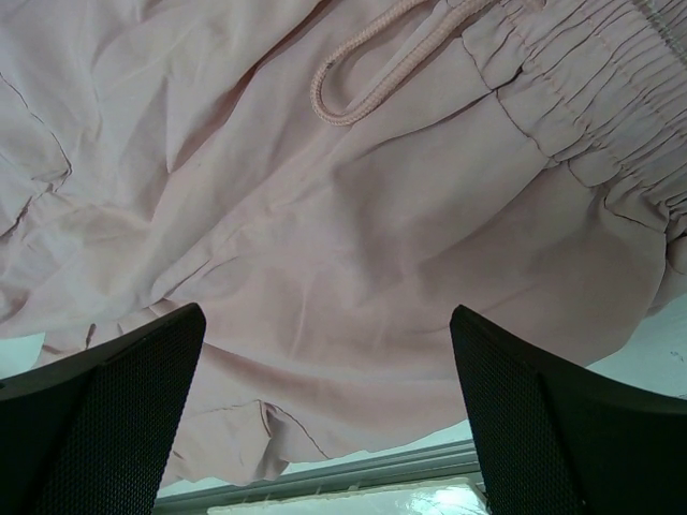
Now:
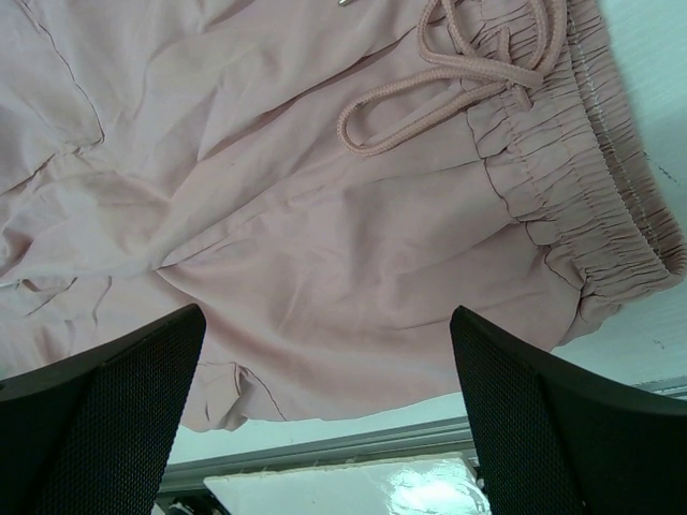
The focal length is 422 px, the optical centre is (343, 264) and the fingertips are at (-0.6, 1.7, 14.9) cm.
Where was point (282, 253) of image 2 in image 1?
[277, 266]
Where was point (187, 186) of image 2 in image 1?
[162, 204]
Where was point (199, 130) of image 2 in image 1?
[160, 135]
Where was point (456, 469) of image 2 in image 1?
[464, 496]
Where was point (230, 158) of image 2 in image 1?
[196, 159]
